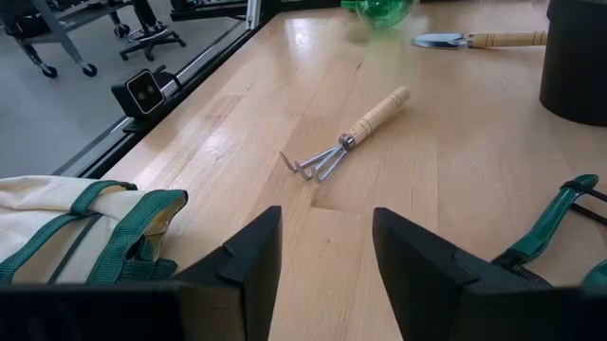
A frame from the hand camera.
With the camera unmoved, the horizontal direction the shears located at (546,225) must move in to be centred is left.
Along the camera's depth axis, the rake located at (351,137) relative to the bag located at (77,227) is farther.
direction to move the rake located at (351,137) to reach the bag located at (77,227), left or right: left
The vertical direction in the image that takes the gripper toward the shears located at (546,225) is down.
The way the bag located at (77,227) must go, vertically in the frame, to land at the rake located at (351,137) is up.
the depth move for the shears located at (546,225) to reach the rake located at (351,137), relative to the camera, is farther
